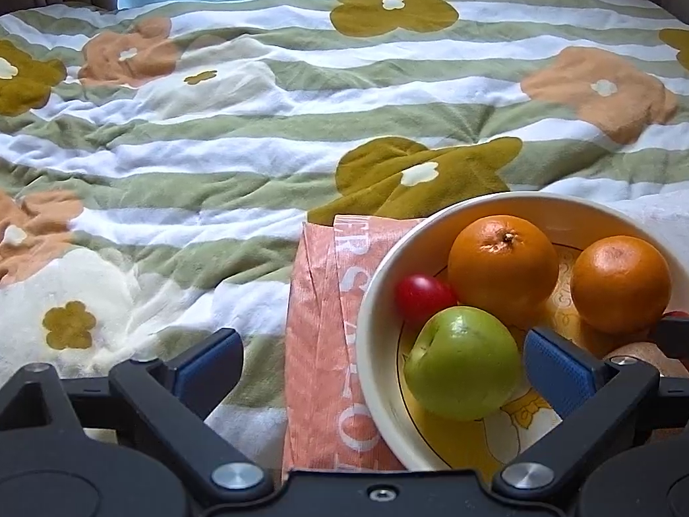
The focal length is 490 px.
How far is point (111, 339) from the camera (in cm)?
47.4
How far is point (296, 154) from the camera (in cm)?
69.1
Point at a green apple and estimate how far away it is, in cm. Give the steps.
Location: (464, 364)
Edges: (439, 415), (491, 314)
Size in the image = sqrt((491 - 439)**2 + (415 - 314)**2) = 114 px
True size ~ 5.2 cm
Depth = focal length * true size / size in the image = 490 * 5.2 / 114 = 22.4 cm
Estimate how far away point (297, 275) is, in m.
0.30
